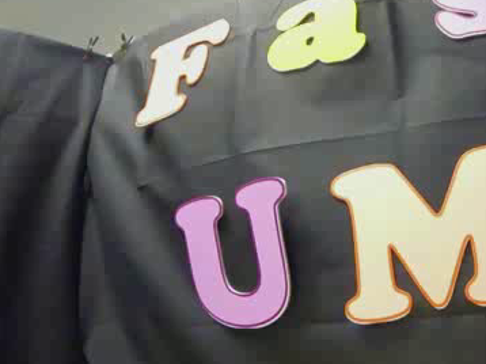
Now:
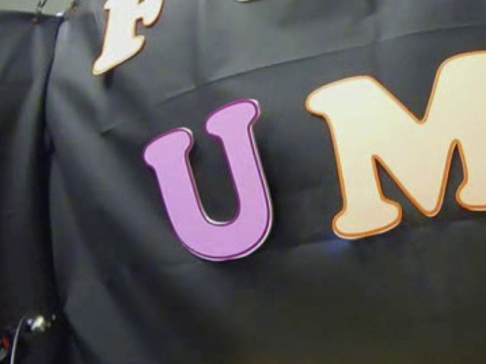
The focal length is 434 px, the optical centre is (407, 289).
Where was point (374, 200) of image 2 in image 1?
[386, 288]
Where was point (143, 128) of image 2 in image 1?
[177, 188]
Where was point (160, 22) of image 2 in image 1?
[202, 82]
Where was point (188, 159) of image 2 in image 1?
[216, 227]
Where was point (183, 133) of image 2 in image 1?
[214, 202]
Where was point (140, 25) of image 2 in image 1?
[183, 82]
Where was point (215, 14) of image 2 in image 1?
[253, 81]
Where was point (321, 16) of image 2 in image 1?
[352, 96]
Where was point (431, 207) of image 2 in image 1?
[440, 300]
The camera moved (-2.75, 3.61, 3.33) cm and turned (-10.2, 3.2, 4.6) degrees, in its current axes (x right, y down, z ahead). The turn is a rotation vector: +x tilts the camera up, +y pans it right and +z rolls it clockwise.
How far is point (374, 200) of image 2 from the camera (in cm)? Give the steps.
Same point in image 1: (386, 288)
Lens distortion: too large to triangulate
Estimated depth: about 71.8 cm
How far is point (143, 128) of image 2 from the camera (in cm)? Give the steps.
Same point in image 1: (177, 188)
Lens distortion: too large to triangulate
Estimated depth: about 75.5 cm
